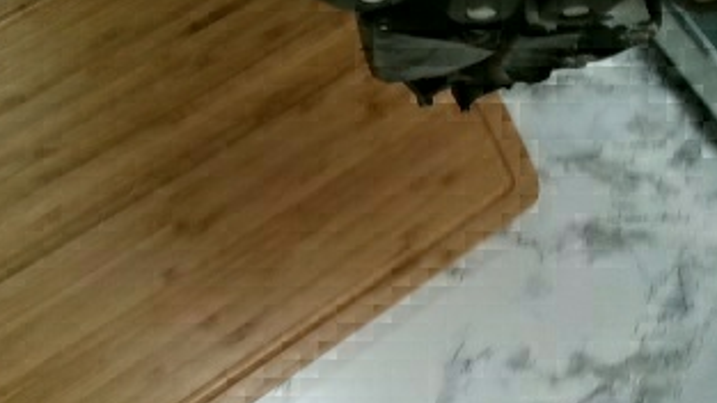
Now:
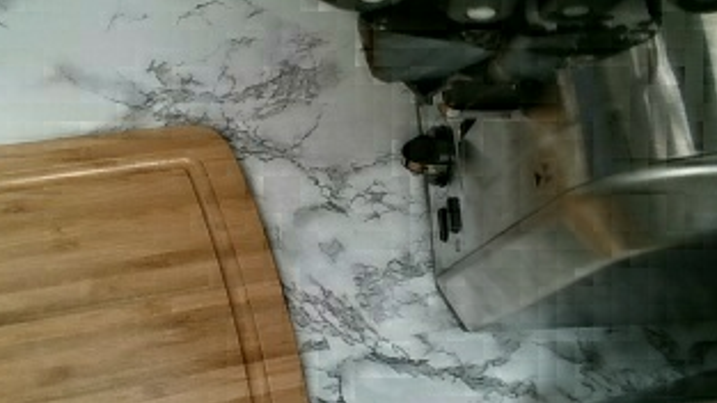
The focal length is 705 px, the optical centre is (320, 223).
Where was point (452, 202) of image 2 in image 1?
out of view
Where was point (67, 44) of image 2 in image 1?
out of view
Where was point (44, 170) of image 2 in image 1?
out of view
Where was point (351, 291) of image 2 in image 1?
out of view
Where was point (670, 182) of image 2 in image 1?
out of view
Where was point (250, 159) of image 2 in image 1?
out of view
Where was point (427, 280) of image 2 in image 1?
out of view
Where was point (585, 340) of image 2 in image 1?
out of view
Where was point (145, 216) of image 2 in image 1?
out of view
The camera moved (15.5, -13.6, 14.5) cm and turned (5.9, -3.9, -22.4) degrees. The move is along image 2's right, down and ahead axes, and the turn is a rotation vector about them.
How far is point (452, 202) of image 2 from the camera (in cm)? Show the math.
Match in image 1: out of view, so can't triangulate
Depth ≈ 31.6 cm
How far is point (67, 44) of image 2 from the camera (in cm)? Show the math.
Match in image 1: out of view, so can't triangulate
Depth ≈ 38.0 cm
